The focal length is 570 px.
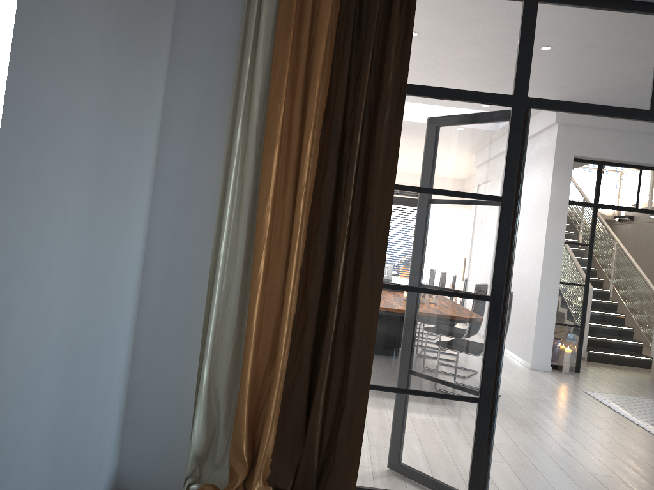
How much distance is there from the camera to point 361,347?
249 cm

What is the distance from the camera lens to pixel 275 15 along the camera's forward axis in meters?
2.70

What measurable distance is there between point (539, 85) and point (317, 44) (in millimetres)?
1180

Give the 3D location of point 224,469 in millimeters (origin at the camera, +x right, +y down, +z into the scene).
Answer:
(-478, 1120, 2643)

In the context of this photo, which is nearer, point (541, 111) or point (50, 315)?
point (50, 315)

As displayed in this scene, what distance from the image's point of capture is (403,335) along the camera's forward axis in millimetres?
2906

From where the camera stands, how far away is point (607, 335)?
8.65 metres

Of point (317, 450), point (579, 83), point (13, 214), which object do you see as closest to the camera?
point (13, 214)

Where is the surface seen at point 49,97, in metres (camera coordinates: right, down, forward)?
(-0.85, -0.40, 1.73)

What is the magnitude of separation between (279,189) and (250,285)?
18.8 inches

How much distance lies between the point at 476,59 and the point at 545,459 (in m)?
2.68

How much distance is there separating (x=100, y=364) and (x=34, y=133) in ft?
3.59

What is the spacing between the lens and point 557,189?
7036mm

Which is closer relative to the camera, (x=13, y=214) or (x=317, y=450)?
(x=13, y=214)

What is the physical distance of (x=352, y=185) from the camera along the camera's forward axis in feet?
8.37

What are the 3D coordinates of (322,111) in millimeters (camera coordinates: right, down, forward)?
(-20, -557, 2663)

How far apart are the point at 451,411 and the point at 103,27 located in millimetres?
2358

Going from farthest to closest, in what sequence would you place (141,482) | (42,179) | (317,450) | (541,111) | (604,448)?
(541,111) → (604,448) → (141,482) → (317,450) → (42,179)

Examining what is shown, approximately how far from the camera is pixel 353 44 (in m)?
2.66

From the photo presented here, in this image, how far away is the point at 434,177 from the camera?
2917 mm

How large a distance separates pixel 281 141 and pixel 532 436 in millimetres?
3124

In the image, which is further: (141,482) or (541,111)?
(541,111)

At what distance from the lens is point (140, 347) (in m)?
2.72
